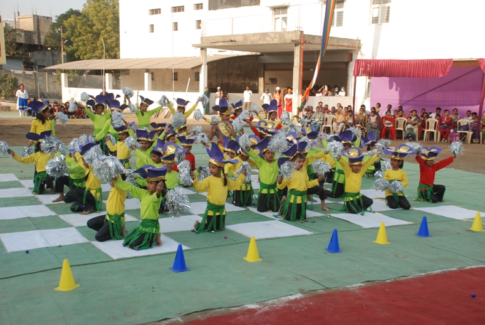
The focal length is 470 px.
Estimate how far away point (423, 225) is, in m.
6.822
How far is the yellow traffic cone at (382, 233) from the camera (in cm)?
641.4
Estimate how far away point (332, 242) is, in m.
5.965
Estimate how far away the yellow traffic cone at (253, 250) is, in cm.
555.5
